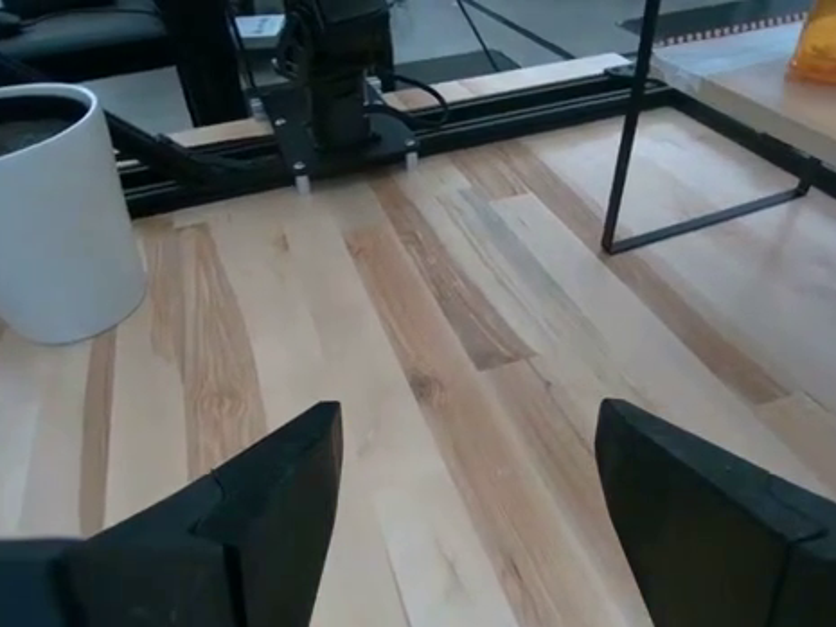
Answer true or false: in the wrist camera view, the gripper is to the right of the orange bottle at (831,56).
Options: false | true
false
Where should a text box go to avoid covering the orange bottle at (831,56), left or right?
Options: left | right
left
